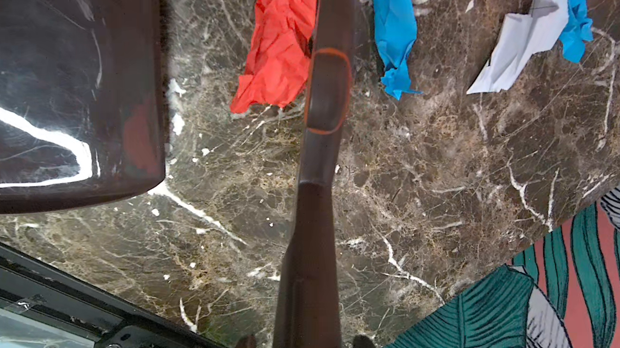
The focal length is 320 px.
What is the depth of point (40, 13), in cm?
17.4
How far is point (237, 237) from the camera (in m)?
0.300
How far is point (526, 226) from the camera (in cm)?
42.2
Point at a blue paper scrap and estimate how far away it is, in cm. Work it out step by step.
Pixel: (394, 12)
Edge pixels: (374, 15), (414, 14)
Size in the image = sqrt((414 - 374)^2 + (15 - 14)^2) = 40 px
Real size ≈ 2.7 cm
Distance = focal length * real size / size in the image = 320 * 2.7 / 40 = 21.6 cm
